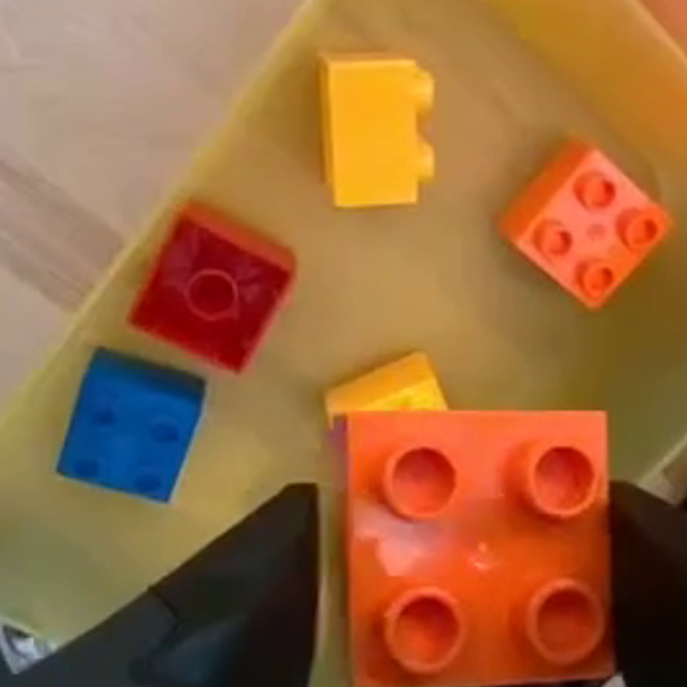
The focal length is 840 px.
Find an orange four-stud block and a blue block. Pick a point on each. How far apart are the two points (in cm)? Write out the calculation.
Orange four-stud block: pixel (471, 548), depth ≈ 9.7 cm
Blue block: pixel (130, 419), depth ≈ 22.1 cm
Gap in the image plane ≈ 7.9 cm
Depth gap = 22.1 - 9.7 = 12.4 cm
Straight-line distance = √(gap in the image plane² + depth gap²) = √(7.9² + 12.4²) = 14.7 cm
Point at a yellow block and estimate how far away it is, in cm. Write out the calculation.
Location: (375, 127)
Edge pixels: (375, 55), (375, 207)
Size in pixels = 207 - 55 = 152 px
Actual size ≈ 3.3 cm
Depth = focal length × actual size / size in pixels = 840 × 3.3 / 152 = 18.2 cm
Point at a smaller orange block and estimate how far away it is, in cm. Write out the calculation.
Location: (587, 220)
Edge pixels: (536, 180), (634, 268)
Size in pixels = √((634 - 536)² + (268 - 180)²) = 132 px
Actual size ≈ 3.4 cm
Depth = focal length × actual size / size in pixels = 840 × 3.4 / 132 = 21.6 cm
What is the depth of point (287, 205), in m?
0.22
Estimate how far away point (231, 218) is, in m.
0.22
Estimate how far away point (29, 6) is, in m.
0.20
